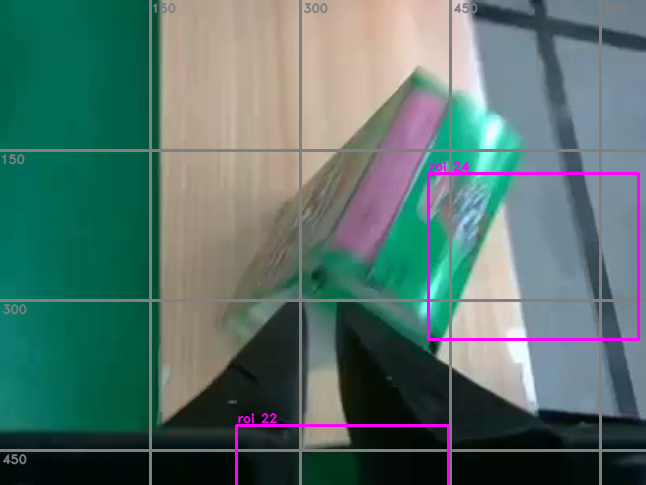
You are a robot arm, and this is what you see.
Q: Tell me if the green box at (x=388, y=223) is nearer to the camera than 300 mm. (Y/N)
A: Y
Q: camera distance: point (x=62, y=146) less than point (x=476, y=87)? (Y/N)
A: Y
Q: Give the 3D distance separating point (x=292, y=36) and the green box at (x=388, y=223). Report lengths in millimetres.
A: approximately 192 mm
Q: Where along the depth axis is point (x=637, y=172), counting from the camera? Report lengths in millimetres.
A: approximately 1666 mm
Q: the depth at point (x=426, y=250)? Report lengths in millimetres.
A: approximately 124 mm
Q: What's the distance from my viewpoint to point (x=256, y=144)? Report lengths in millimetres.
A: approximately 254 mm
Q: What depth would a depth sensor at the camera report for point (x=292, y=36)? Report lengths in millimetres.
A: approximately 278 mm
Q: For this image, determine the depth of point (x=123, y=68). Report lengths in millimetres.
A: approximately 282 mm
